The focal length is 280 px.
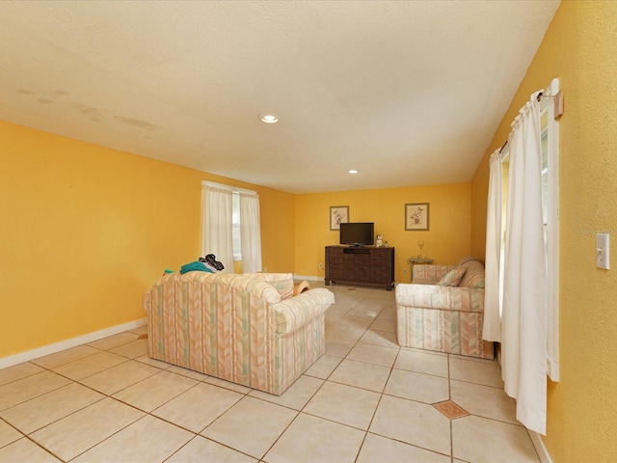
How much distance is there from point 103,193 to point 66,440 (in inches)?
104

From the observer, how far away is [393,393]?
2.21m

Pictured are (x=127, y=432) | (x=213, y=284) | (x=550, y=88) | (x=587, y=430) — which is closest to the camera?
(x=587, y=430)

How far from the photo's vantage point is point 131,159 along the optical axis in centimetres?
373

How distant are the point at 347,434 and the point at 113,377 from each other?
6.85 feet

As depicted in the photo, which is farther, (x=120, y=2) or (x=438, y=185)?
(x=438, y=185)

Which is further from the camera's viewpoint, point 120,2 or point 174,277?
point 174,277

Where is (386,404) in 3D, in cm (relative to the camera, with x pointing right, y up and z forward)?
(57, -127, 206)

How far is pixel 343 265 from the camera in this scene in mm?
6438

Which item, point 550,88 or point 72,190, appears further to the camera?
point 72,190

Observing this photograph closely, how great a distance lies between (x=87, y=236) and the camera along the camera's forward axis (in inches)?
129

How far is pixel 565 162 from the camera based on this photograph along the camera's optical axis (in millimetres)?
1314

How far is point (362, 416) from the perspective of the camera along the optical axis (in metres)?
1.93

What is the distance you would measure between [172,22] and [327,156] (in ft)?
8.68

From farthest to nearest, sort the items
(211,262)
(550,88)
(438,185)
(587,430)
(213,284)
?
(438,185)
(211,262)
(213,284)
(550,88)
(587,430)

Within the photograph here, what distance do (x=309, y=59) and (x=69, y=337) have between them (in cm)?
375

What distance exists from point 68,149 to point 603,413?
456cm

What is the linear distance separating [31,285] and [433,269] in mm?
5328

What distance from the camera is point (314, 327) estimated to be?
2.71 m

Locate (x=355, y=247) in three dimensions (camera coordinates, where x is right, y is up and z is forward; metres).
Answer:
(1.09, -0.37, 6.55)

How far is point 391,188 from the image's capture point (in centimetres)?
652

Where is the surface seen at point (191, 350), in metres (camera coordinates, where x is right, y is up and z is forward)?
(-1.05, -1.07, 2.53)

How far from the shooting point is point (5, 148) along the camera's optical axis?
2.66 meters
